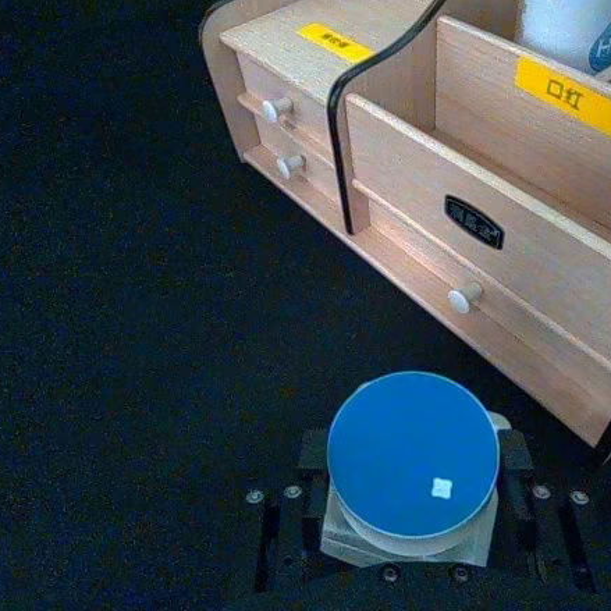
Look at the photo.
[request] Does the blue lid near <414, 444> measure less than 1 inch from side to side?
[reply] No.
